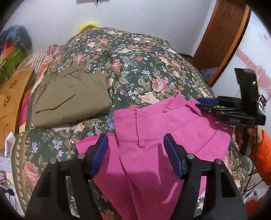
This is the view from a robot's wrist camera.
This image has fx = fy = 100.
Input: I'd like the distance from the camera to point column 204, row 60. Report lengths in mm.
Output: Around 1635 millimetres.
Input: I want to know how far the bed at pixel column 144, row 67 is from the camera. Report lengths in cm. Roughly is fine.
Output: 31 centimetres, roughly.
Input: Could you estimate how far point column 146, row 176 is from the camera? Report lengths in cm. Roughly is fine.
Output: Close to 11 centimetres.
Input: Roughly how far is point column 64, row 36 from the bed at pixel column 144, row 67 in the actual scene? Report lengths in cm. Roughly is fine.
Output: roughly 135 centimetres
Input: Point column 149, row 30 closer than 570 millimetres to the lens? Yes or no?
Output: no
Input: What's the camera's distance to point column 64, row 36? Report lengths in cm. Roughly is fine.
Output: It's about 84 centimetres away.
